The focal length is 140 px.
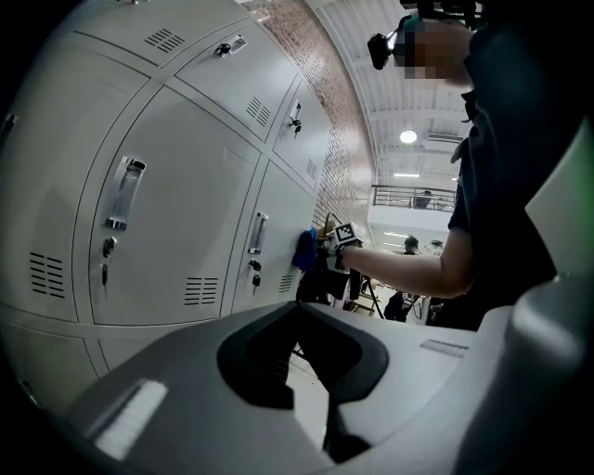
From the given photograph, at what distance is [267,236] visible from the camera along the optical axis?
38.2cm

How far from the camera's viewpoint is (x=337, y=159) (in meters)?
1.973

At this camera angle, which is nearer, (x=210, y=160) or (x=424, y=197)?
(x=210, y=160)

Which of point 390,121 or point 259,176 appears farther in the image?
point 390,121

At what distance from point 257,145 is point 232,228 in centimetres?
21.5

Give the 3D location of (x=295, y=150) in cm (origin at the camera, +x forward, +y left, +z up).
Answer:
(42.7, 0.7, 28.7)

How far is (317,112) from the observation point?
513 millimetres

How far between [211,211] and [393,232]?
18.777ft

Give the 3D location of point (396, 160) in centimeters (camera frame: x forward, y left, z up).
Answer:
(398.3, -350.0, 270.1)

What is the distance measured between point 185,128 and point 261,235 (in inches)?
11.32

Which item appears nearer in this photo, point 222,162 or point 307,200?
point 222,162

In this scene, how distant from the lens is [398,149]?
3.682 meters

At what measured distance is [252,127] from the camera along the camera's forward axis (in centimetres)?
28.3

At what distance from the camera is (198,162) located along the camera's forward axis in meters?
0.208

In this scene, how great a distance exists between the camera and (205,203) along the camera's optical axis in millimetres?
235

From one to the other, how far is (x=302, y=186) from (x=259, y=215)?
0.220m

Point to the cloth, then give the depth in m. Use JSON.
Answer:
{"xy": [304, 249], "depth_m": 0.515}

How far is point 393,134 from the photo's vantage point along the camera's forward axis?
336.0 centimetres
